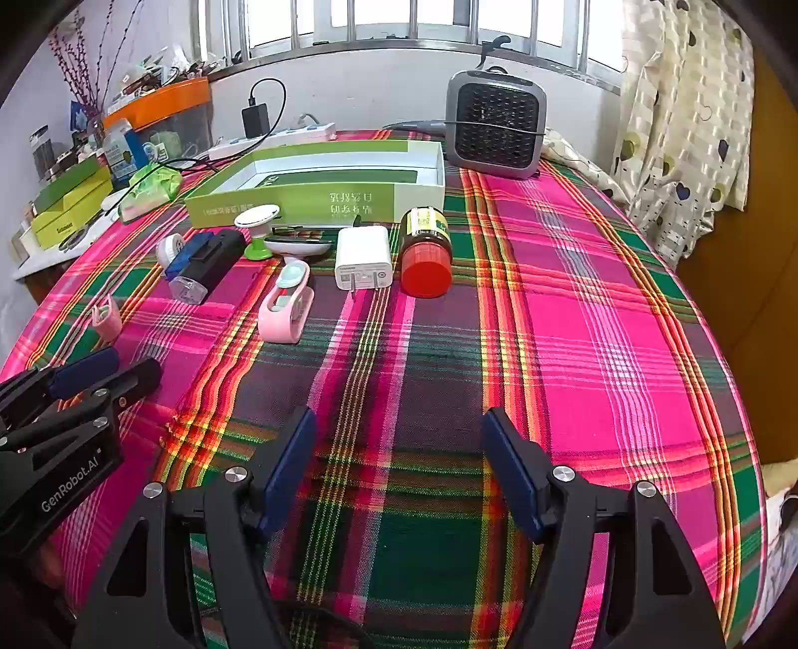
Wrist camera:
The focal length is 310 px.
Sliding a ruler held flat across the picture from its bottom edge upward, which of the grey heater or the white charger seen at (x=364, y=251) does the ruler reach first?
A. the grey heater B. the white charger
B
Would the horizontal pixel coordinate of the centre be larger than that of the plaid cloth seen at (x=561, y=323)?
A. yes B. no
B
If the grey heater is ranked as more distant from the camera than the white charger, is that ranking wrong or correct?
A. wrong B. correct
B
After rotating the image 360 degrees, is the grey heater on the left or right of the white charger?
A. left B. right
B
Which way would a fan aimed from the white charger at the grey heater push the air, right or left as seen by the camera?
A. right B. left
A
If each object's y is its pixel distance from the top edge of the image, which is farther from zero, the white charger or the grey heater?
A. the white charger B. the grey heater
A
